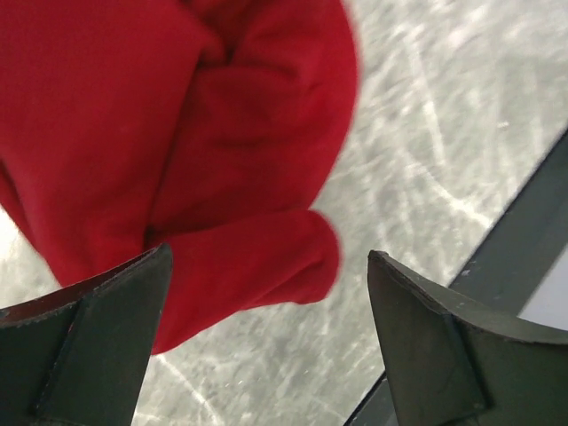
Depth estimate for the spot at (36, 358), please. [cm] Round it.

About 7 centimeters

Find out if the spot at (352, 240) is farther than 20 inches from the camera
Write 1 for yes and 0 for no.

0

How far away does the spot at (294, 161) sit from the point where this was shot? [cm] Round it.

About 22 centimeters

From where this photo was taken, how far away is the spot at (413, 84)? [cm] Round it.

About 28 centimeters

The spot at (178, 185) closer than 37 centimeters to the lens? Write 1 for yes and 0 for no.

1

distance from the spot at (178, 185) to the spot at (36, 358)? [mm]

About 135 millimeters

